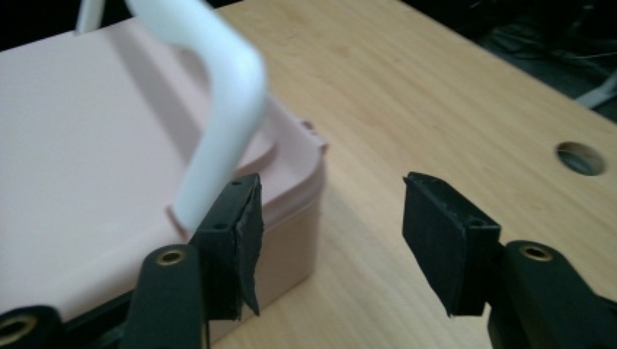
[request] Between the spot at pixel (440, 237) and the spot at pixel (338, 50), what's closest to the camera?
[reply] It's the spot at pixel (440, 237).
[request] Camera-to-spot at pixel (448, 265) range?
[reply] Approximately 77 mm.
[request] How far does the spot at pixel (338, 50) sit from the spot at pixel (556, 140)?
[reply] My estimate is 307 mm.
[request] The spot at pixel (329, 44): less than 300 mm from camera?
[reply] no
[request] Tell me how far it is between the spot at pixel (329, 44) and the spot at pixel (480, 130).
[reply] I'd say 256 mm.
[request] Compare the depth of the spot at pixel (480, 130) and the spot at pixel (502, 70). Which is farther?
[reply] The spot at pixel (502, 70) lies farther out.
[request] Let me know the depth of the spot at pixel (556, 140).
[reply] I'd say 362 mm.
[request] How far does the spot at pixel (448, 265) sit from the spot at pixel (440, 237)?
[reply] approx 7 mm
